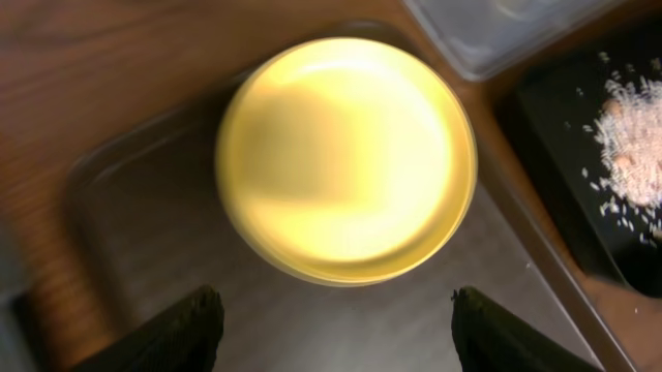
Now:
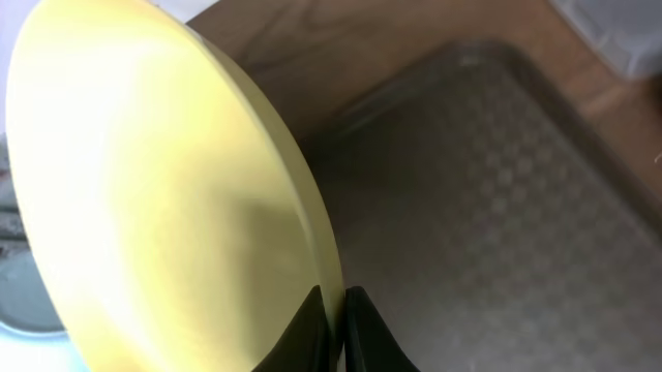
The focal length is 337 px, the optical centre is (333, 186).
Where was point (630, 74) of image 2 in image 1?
[471, 77]
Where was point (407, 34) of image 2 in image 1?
[256, 19]
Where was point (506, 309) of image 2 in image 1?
[372, 324]
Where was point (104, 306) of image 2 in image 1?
out of view
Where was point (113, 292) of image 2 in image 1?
out of view
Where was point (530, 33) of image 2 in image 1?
[383, 30]
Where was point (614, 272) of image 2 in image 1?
[465, 270]
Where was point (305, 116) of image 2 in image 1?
[130, 114]
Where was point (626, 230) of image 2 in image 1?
[472, 229]
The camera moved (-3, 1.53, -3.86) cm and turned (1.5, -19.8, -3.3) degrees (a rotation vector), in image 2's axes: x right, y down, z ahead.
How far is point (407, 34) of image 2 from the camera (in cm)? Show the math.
Match in image 1: (256, 19)
Lens distortion: small
With the camera's turn undone = (256, 19) rotated by (-1.5, 19.8, 3.3) degrees = (383, 31)
Disparity in x = 383 - 407 = -24 px
Pixels from centre = 383 - 333 = 50 px
Depth = (focal length * move right - pixels from centre * move ahead) / disparity = (337 * (-3) - 50 * (-3.86)) / (-24) = (-1011 - (-193)) / (-24) = -818 / (-24) = 34.1 cm
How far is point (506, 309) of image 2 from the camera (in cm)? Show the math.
Match in image 1: (372, 324)
Lens distortion: small
With the camera's turn undone = (372, 324) rotated by (-1.5, 19.8, 3.3) degrees = (492, 356)
Disparity in y = 356 - 309 = 47 px
Pixels from centre = 356 - 186 = 170 px
Depth = (focal length * move down - pixels from centre * move ahead) / disparity = (337 * 1.53 - 170 * (-3.86)) / 47 = (515.61 - (-656.2)) / 47 = 1171.81 / 47 = 24.9 cm
